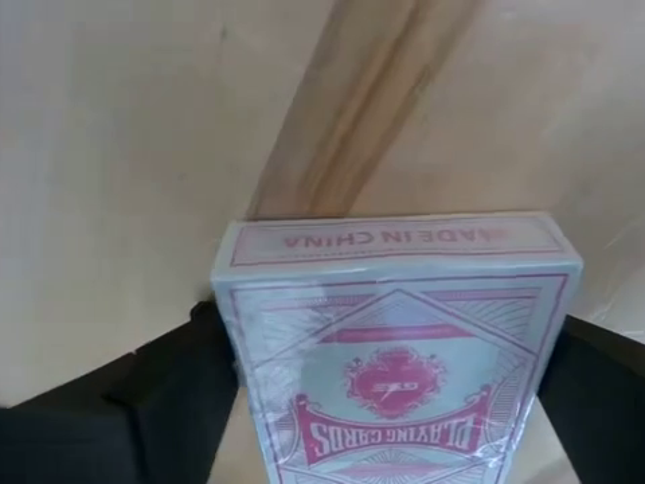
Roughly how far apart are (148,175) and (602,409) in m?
0.091

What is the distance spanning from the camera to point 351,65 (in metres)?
0.066

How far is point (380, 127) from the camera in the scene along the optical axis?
0.072m

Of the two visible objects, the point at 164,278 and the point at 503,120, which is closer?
the point at 503,120

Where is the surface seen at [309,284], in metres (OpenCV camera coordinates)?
(-0.002, 0.007, 0.077)

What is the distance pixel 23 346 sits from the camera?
0.108 metres

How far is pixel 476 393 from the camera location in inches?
3.64

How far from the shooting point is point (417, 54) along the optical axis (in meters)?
0.065

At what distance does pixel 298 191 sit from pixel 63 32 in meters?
0.042

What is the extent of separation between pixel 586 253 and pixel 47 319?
11.8 cm

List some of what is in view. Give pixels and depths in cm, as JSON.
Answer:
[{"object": "pink-backed card pack", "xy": [394, 352], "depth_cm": 8.6}]

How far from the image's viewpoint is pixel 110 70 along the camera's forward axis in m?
0.068

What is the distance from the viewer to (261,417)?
0.098 m

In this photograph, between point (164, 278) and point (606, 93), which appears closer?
point (606, 93)

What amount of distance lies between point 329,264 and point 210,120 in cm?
3.1

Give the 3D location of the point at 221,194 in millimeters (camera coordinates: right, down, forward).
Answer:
(-18, -9, 81)

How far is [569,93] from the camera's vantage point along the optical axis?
0.221 feet
